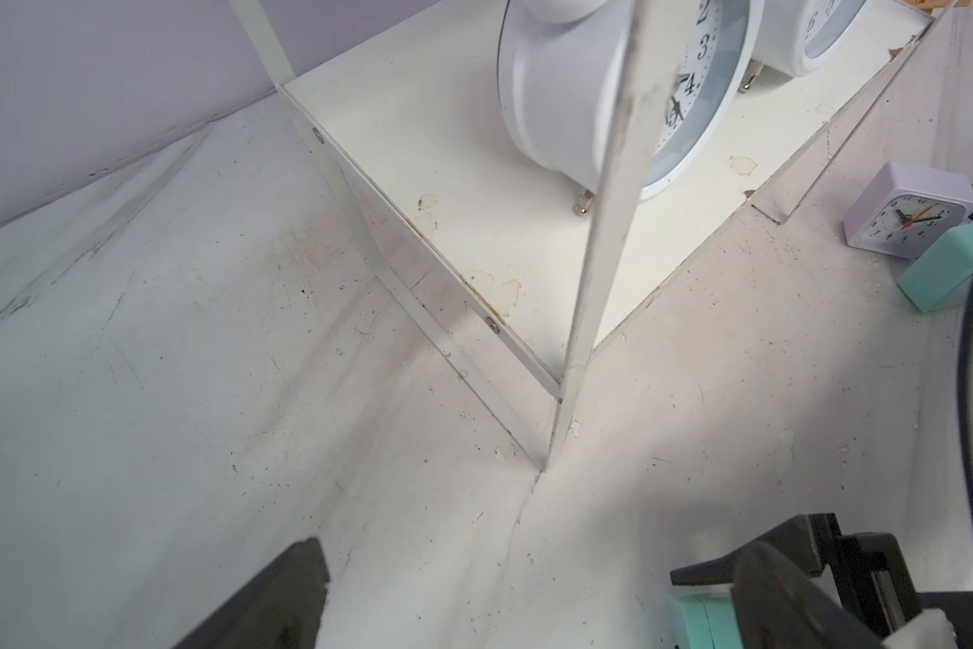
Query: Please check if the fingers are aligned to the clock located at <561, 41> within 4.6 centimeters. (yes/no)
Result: No
